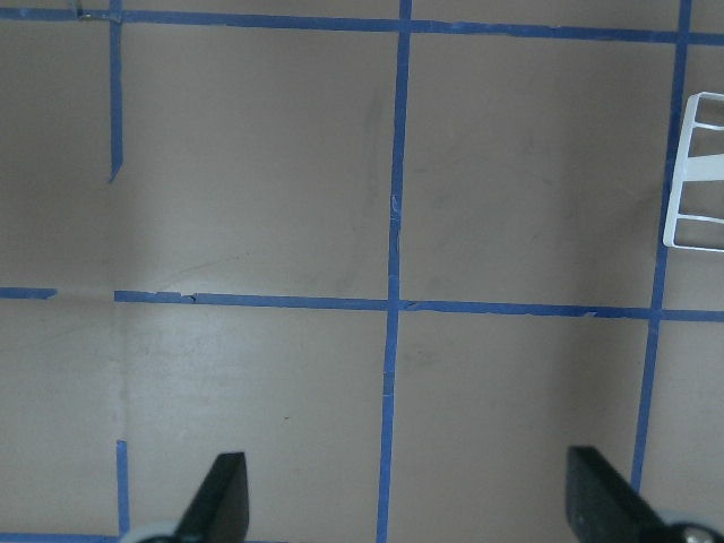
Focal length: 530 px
Q: How far off is pixel (360,91) from whoever took this picture in m? Tell me briefly.
A: 0.447 m.
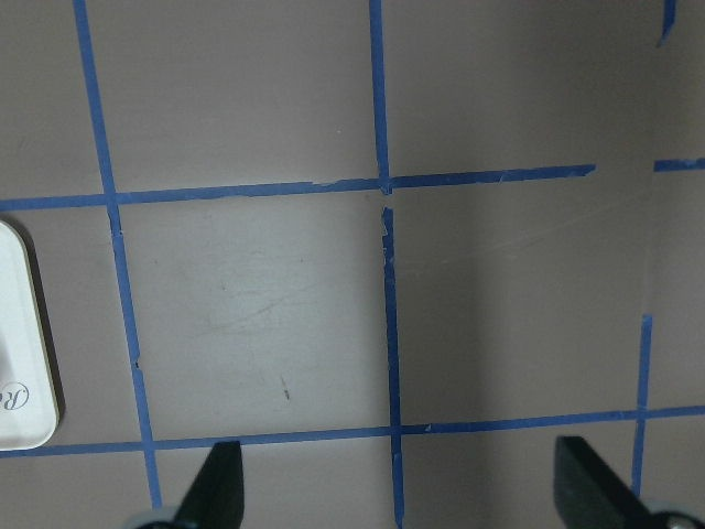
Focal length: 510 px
Q: How far off is pixel (673,290) from whoever took this picture in m? Tell me briefly.
A: 0.473 m.
